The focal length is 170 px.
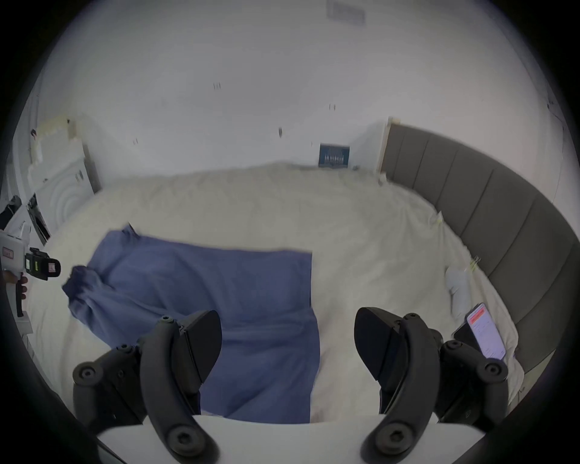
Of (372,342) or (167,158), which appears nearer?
(372,342)

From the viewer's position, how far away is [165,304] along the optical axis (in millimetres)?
235

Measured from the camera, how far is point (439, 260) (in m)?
0.321

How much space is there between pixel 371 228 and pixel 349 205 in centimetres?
12.2

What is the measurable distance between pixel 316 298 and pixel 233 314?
0.140 m

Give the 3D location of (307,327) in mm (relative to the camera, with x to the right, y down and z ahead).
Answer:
(27, 147, 238)

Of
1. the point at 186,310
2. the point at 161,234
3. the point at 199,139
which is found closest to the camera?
the point at 186,310

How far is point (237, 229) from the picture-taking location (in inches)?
16.35

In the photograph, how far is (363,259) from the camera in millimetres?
339

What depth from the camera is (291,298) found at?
0.911 ft

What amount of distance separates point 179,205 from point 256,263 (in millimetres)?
400

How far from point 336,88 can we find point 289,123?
327mm

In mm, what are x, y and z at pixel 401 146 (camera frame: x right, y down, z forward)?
(525, -406, 636)

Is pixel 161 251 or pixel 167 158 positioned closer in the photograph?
pixel 161 251

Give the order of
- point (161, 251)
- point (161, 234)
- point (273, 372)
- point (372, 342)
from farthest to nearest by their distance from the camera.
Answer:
point (161, 234), point (161, 251), point (273, 372), point (372, 342)

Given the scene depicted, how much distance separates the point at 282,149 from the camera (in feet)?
2.897

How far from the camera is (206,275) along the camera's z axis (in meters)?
0.298

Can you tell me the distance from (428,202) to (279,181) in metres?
0.578

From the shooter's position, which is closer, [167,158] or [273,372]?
[273,372]

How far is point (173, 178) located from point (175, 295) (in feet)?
2.591

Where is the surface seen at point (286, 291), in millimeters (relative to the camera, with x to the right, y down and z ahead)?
(-6, 102, 288)

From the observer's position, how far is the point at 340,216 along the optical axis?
0.462 metres

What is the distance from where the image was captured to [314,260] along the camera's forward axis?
0.340 metres
